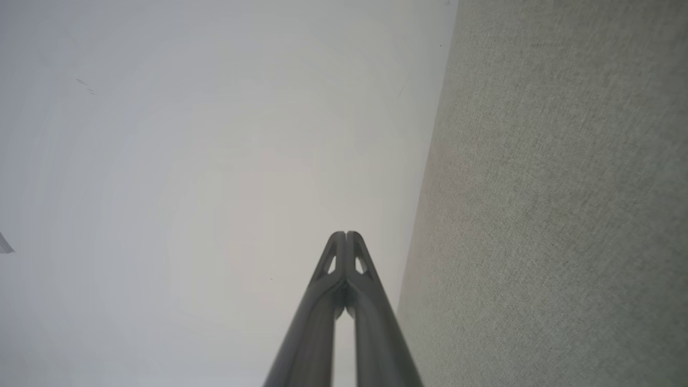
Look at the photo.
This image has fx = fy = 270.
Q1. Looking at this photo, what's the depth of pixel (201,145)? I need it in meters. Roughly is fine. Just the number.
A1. 0.48

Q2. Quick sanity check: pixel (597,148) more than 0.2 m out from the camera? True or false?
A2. False

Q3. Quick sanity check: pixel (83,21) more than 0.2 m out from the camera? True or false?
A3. True

